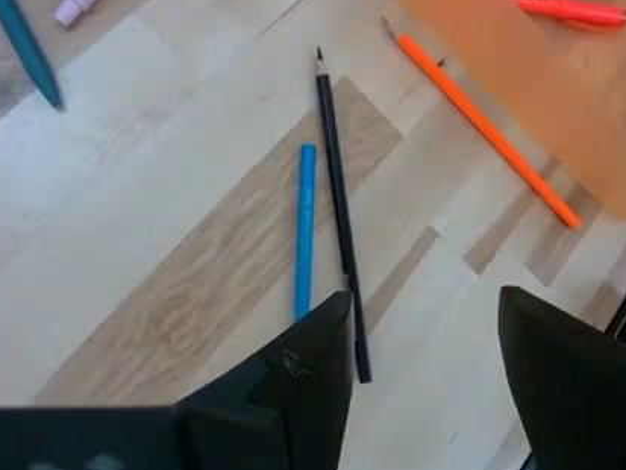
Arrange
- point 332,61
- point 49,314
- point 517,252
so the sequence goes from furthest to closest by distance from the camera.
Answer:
point 517,252, point 332,61, point 49,314

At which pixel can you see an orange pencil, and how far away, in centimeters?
[482, 125], 27.4 centimeters

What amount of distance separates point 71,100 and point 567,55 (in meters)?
0.284

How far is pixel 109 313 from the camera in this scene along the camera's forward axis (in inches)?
9.03

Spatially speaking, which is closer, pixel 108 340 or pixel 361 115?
pixel 108 340

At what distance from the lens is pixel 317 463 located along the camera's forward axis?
0.072 meters

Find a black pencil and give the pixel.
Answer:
(341,220)

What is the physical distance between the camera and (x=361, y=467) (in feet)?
0.841

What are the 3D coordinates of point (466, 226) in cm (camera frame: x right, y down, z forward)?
(8.9, -0.5, 27.6)

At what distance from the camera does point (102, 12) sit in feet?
0.759

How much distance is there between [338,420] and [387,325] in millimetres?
179

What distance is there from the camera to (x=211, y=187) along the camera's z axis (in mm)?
241

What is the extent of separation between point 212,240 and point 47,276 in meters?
0.069

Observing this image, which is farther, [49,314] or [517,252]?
[517,252]

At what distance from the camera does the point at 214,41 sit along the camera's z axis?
243 millimetres

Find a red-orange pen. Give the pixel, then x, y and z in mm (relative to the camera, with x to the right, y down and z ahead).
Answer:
[573,8], at (164, -143, 285)

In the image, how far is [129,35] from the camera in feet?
0.767

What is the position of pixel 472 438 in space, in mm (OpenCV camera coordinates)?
(92, 117, 274)

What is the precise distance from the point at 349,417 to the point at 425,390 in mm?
45

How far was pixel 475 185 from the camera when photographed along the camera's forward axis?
0.278 m
